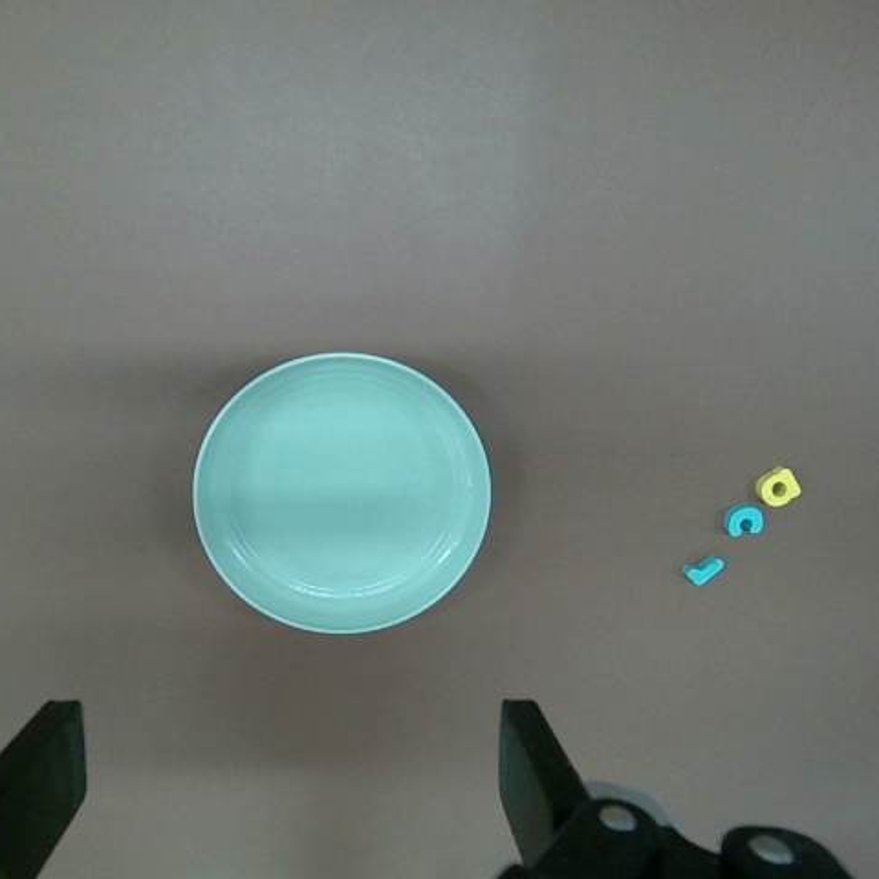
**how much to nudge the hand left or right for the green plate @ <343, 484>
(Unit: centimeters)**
1.3 centimeters right

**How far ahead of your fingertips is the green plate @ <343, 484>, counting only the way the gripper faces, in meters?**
0.332 meters

